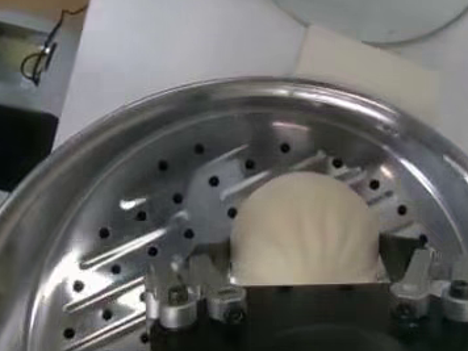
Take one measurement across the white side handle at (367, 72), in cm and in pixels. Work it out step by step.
Actual size ≈ 7.6 cm
Opposite edges: (301, 49), (438, 98)
Size in pixels = √((438 − 301)² + (98 − 49)²) = 145 px
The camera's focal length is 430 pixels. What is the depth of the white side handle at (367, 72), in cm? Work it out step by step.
Distance from the camera = focal length × actual size ÷ size in pixels = 430 × 7.6 ÷ 145 = 22.5 cm
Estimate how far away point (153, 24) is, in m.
0.426
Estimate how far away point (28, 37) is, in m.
0.958
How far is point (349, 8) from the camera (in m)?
0.437
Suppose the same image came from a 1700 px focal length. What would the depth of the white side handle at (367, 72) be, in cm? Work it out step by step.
Distance from the camera = focal length × actual size ÷ size in pixels = 1700 × 7.6 ÷ 145 = 89.1 cm
